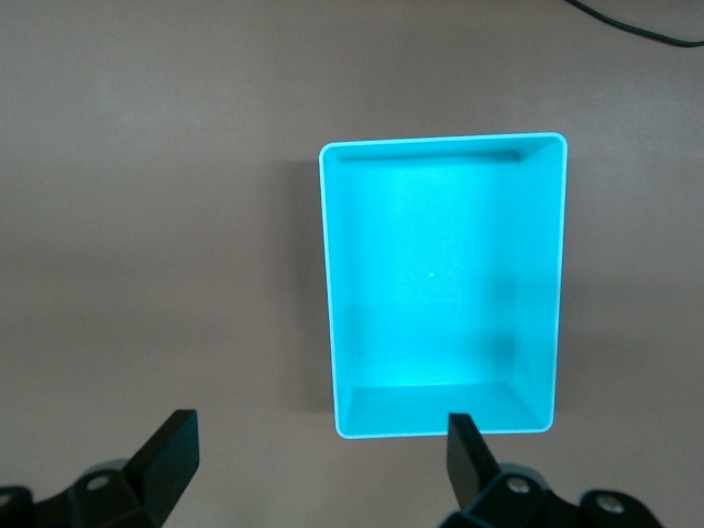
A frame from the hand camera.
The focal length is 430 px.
Which lies at the greater depth: the spot at (182, 62) or the spot at (281, 499)? Use a full sentence.

Between the spot at (182, 62) and the spot at (281, 499), the greater distance from the camera belongs to the spot at (281, 499).

Depth check: which is nearer the camera, the spot at (354, 145) or the spot at (315, 305)? Use a full sentence.

Of the spot at (354, 145) and the spot at (315, 305), the lower depth value goes to the spot at (354, 145).

Tell me the distance from the camera to the spot at (516, 193). Answer in millimetres. Use a full sentence.

The spot at (516, 193) appears at a camera distance of 518 millimeters.

Please tell me the depth of the spot at (267, 354) as seen from the camera. Answer in millimetres. Use a full sentence.

The camera is separated from the spot at (267, 354) by 567 millimeters.

Would the spot at (664, 311) be more than 900 millimeters from the camera in this shot? Answer yes or no.

no

